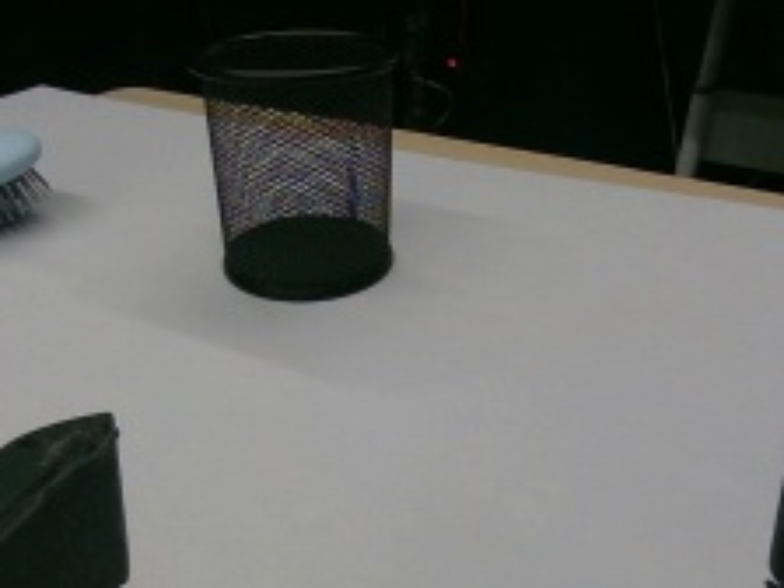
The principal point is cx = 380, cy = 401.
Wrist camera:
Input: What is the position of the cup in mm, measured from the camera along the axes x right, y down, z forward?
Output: (-32, -120, 288)
